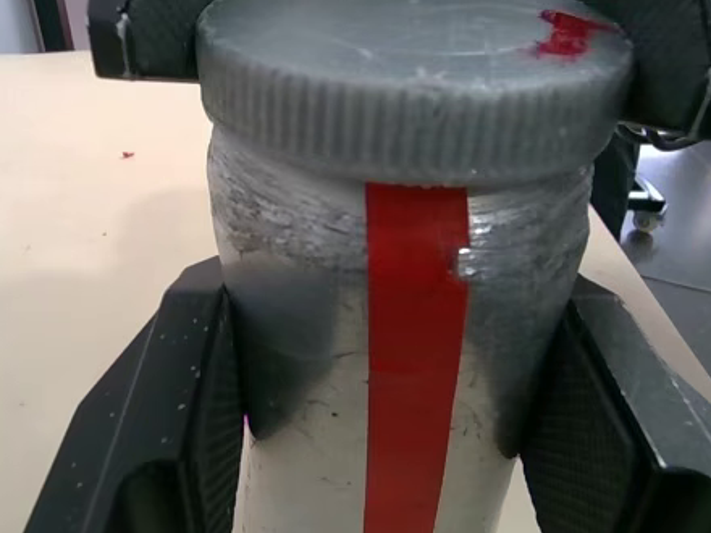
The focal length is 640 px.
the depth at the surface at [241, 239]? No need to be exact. 7 cm
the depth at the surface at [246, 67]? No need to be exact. 6 cm
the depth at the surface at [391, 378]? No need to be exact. 7 cm
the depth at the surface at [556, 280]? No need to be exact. 7 cm
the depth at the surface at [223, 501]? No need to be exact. 8 cm
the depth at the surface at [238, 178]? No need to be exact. 6 cm
